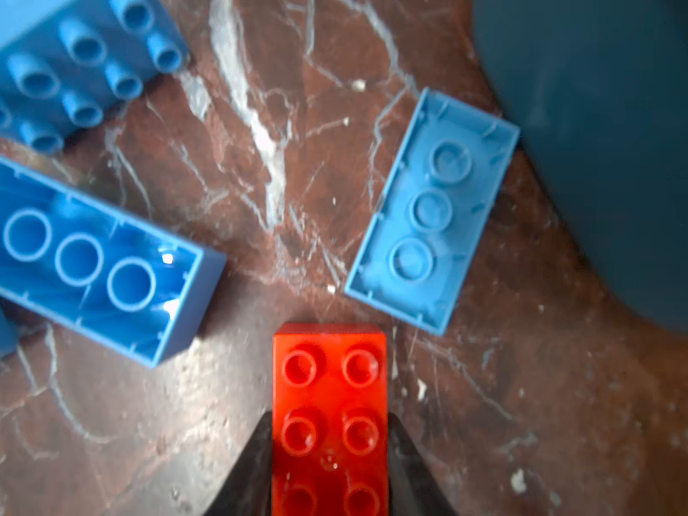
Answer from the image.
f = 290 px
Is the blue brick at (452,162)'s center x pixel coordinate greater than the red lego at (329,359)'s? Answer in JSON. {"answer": "yes"}
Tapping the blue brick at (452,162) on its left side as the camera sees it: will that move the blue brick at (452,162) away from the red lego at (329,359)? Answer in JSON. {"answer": "yes"}
